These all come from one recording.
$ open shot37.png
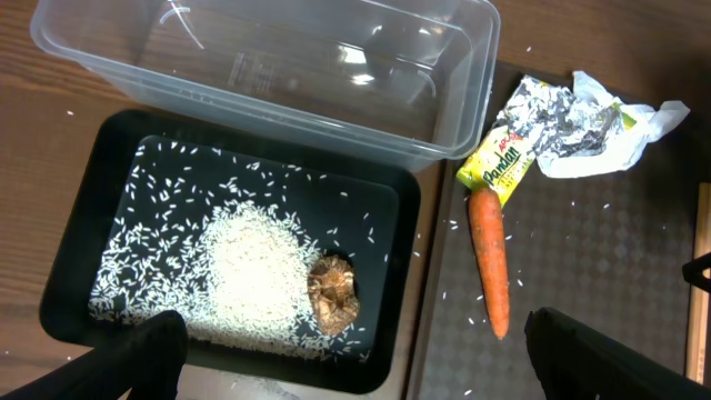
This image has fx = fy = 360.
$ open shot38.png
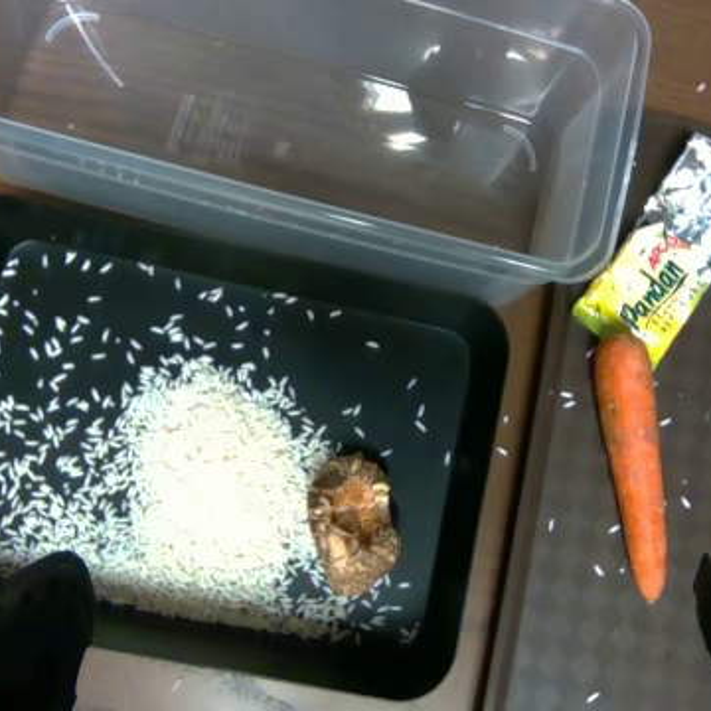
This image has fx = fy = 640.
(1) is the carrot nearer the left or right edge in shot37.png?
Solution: Right.
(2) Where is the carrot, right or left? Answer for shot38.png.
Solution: Right.
